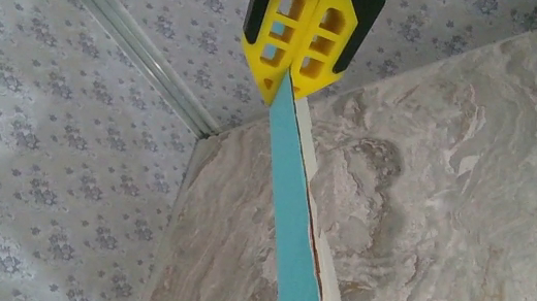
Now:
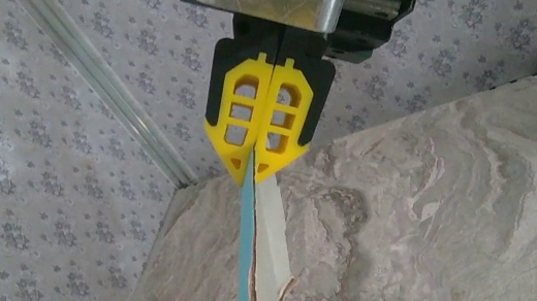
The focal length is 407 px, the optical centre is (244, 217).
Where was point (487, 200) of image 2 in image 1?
[532, 153]
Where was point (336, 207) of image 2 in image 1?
[367, 160]
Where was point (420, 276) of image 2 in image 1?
[456, 233]
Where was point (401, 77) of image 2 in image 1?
[440, 16]
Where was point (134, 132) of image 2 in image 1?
[154, 80]
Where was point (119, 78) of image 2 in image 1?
[136, 22]
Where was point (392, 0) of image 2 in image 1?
moved
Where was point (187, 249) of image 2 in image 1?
[212, 202]
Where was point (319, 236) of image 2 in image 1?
[349, 190]
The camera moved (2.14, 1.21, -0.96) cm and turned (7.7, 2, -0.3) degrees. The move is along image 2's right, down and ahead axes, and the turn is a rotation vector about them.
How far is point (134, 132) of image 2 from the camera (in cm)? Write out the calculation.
Match in image 1: (154, 80)
Lens distortion: small
Corrected for the turn = (154, 80) rotated by (-7.7, -2, 0.3) degrees = (143, 137)
Parallax in x = 143 - 134 = 9 px, too small to triangulate
Depth ≈ 88.4 cm
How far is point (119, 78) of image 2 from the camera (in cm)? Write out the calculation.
Match in image 1: (136, 22)
Lens distortion: small
Corrected for the turn = (136, 22) rotated by (-7.7, -2, 0.3) degrees = (128, 83)
Parallax in x = 128 - 119 = 9 px, too small to triangulate
Depth ≈ 82.9 cm
